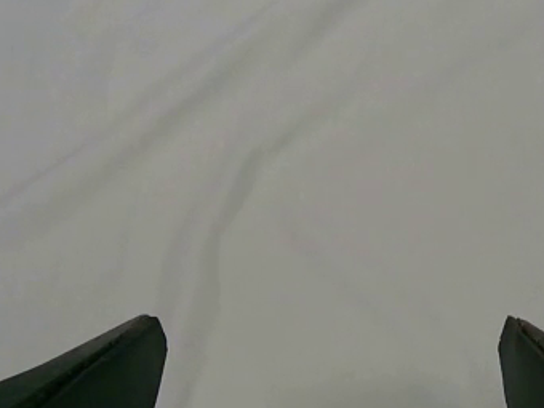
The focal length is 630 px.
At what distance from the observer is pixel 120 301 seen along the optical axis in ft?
0.972

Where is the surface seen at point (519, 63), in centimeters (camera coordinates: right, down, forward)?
(9.8, -5.6, 24.4)

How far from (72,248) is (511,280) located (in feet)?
0.669

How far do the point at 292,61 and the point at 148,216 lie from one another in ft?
0.316

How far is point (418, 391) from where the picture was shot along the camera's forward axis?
0.232 meters

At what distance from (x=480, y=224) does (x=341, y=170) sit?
0.206 feet

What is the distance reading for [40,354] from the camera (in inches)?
12.15

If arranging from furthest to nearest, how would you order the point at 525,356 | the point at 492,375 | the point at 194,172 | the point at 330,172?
the point at 194,172 > the point at 330,172 > the point at 492,375 > the point at 525,356

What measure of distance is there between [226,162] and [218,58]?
50 mm

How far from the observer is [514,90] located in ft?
0.794

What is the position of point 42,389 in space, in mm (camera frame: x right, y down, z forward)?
(-35, 29, 100)

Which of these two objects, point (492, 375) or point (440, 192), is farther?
point (440, 192)

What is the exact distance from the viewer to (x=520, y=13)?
24.8 centimetres

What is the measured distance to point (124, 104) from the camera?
31.9 cm

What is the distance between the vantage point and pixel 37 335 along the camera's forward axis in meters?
0.311

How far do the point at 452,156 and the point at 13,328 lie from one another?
0.736 feet

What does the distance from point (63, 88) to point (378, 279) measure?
0.191 meters

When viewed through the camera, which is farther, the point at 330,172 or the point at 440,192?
the point at 330,172

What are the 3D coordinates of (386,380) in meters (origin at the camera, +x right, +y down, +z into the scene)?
(0.045, 0.069, 0.238)

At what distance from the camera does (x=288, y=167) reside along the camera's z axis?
0.275 m

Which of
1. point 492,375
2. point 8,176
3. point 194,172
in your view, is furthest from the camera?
point 8,176

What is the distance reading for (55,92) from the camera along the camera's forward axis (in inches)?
13.30

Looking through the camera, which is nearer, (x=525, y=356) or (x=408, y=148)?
(x=525, y=356)
